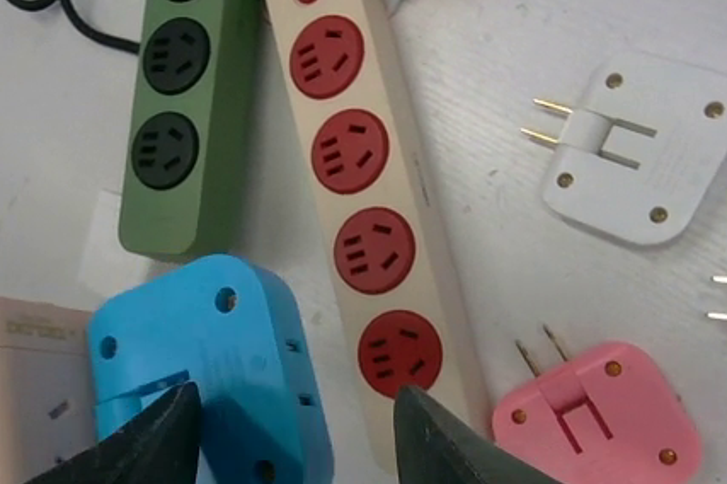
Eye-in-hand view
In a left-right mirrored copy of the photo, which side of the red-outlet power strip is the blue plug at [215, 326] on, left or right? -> right
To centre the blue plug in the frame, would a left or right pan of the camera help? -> left
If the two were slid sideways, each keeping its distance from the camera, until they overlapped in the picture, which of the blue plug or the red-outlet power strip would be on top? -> the blue plug
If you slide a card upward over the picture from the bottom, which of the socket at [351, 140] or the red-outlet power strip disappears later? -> the socket
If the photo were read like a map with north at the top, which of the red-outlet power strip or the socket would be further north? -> the socket
